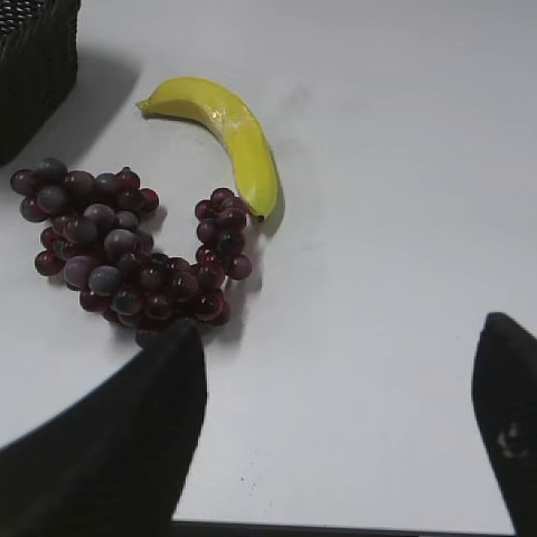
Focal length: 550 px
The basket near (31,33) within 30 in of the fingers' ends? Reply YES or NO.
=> YES
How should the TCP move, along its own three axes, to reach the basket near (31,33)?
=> left: 8.7 in, up: 1.9 in and forward: 13.3 in
